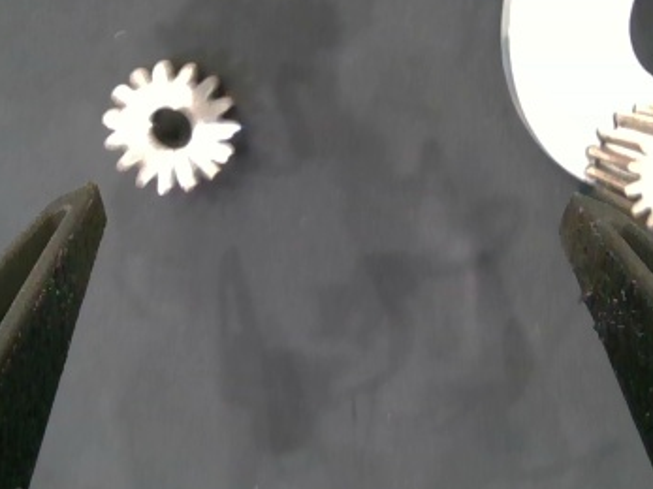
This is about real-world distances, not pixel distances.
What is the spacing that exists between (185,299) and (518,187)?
14.1cm

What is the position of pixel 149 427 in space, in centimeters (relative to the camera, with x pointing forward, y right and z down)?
(26.3, -7.7, 8.0)

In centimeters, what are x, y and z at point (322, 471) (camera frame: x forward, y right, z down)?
(28.3, -0.2, 10.4)

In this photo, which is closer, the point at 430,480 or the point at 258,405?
the point at 258,405

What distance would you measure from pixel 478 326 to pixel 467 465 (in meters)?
0.072

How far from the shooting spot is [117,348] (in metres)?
0.248

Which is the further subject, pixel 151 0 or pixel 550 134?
pixel 550 134

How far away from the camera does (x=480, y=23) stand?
225 millimetres

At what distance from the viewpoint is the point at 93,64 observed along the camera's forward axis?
210 millimetres

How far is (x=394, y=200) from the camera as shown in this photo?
0.799 ft

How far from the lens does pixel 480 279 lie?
0.856 feet

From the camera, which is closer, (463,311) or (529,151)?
(529,151)

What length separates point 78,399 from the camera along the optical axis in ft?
0.832

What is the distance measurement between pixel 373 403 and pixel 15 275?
0.670 ft

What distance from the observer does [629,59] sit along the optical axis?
9.00 inches

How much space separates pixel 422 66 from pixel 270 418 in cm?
16.0

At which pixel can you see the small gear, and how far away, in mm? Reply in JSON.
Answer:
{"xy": [170, 126], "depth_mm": 203}

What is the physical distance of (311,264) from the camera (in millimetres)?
248
